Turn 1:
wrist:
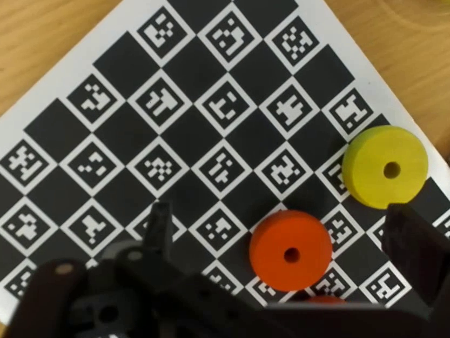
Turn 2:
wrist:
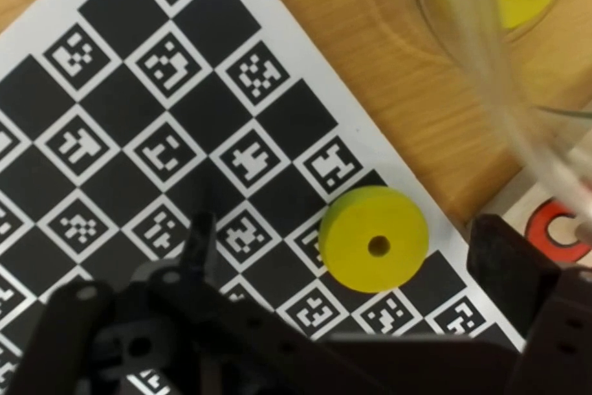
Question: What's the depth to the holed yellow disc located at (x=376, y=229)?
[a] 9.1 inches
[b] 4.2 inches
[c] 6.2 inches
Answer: c

